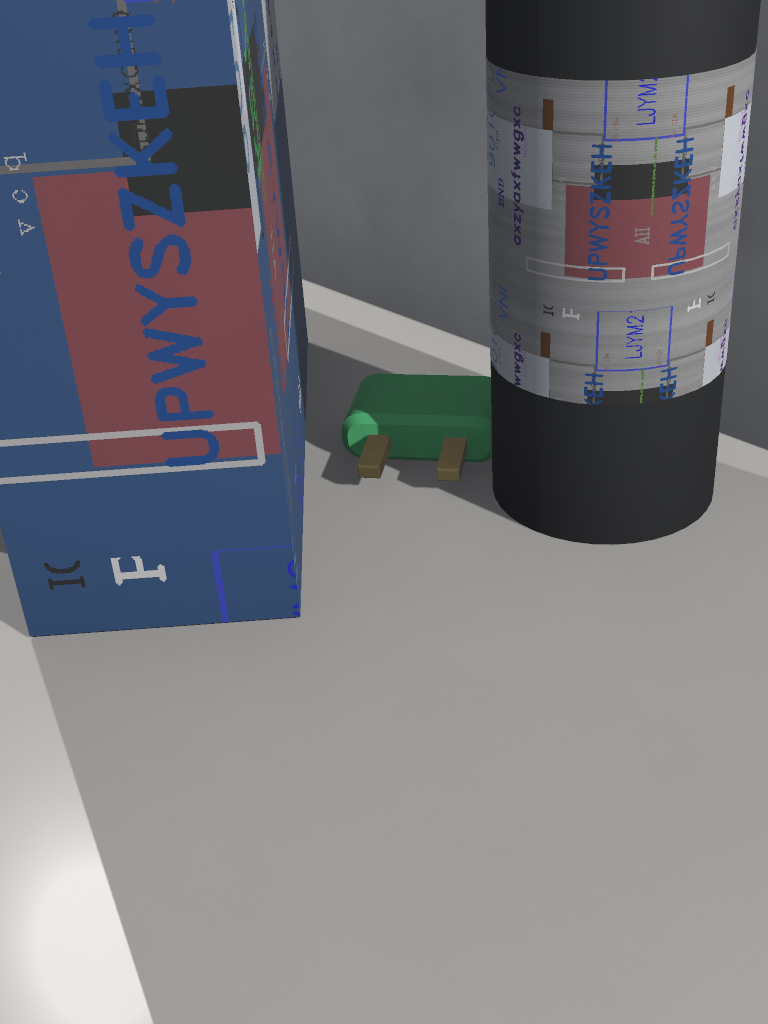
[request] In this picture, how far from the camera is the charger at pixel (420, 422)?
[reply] 34.7 centimetres.
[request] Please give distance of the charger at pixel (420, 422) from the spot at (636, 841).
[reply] 15.1 centimetres.
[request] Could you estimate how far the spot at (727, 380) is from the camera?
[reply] 35.0 centimetres.
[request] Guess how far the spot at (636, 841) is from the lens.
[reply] 22.9 centimetres.
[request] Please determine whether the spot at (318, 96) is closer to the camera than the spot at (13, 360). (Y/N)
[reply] N.
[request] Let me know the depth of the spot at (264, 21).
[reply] 32.0 centimetres.
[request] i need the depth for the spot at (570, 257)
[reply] 27.6 centimetres.
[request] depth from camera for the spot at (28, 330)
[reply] 25.2 centimetres.
